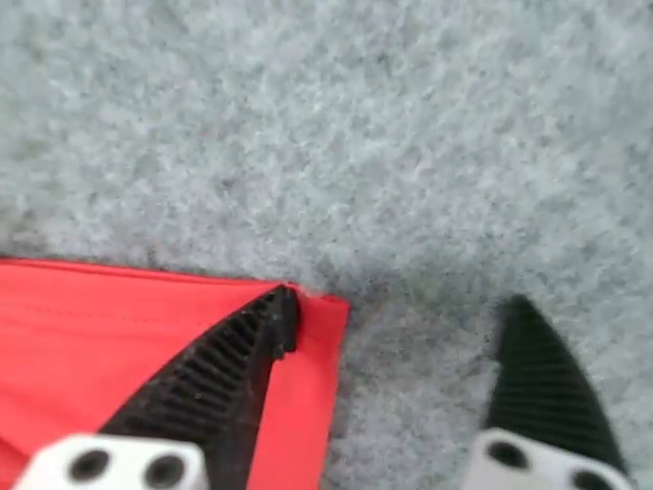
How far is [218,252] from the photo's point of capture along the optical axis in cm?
10.8

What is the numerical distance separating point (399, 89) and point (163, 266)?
6.7 centimetres

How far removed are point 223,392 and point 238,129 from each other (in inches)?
2.08

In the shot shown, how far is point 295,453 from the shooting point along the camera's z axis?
0.138m

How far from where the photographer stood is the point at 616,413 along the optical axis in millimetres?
127

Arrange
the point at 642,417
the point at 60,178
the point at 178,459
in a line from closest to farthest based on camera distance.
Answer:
the point at 178,459 → the point at 60,178 → the point at 642,417

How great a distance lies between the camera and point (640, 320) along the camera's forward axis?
113mm

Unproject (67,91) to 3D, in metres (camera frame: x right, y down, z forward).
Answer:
(-0.050, -0.029, 0.093)

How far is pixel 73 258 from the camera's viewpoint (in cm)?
11.2

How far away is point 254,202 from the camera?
0.102 meters

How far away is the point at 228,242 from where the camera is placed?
4.20 inches

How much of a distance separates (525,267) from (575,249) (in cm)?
1.1

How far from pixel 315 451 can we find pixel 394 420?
1.00 inches

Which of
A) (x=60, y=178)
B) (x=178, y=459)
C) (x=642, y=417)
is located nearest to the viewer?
(x=178, y=459)

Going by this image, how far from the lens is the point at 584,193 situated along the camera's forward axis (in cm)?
9.7

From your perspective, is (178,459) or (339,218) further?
(339,218)

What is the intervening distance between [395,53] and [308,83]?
0.056ft

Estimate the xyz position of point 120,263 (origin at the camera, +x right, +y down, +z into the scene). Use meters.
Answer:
(-0.048, 0.006, 0.112)

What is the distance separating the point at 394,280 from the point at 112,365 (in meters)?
0.082

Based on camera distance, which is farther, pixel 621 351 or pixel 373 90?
pixel 621 351

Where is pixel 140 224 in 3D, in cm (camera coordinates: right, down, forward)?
(-4.1, -0.3, 10.6)

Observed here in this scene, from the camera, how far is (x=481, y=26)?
84 millimetres
